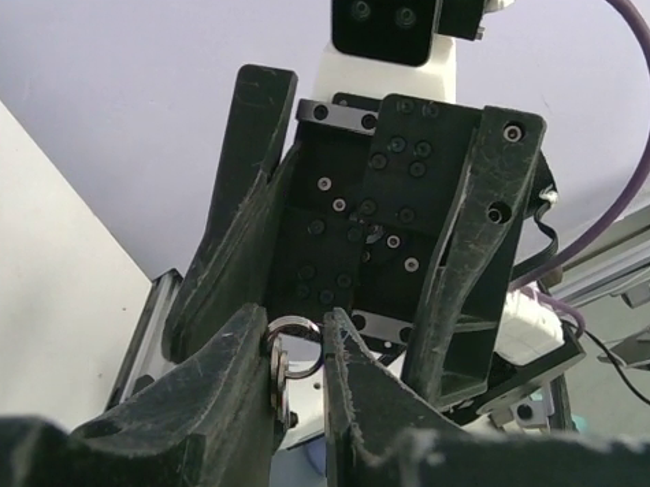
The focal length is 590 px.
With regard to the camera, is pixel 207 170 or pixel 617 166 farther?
pixel 617 166

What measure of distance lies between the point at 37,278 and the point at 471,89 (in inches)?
21.96

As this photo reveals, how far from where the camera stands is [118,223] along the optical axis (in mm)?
748

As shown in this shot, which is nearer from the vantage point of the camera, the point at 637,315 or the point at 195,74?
the point at 195,74

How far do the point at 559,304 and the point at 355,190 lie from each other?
14.89 inches

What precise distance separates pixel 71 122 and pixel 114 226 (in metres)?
0.138

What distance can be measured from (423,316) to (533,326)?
337mm

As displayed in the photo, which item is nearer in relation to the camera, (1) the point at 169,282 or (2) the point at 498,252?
(2) the point at 498,252

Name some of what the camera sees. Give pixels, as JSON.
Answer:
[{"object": "ring", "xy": [286, 352]}]

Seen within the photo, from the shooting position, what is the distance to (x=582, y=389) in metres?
2.715

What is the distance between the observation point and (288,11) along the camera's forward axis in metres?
0.657

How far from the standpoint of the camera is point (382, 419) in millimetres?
79

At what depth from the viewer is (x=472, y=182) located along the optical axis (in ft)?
0.655

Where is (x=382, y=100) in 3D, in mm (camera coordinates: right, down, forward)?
(22, -54, 227)

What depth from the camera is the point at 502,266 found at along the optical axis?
0.210 meters

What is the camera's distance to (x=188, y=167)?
0.728 meters

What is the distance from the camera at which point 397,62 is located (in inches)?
9.63

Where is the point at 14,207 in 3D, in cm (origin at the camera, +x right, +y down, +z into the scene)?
(-29.6, -3.4, 55.7)
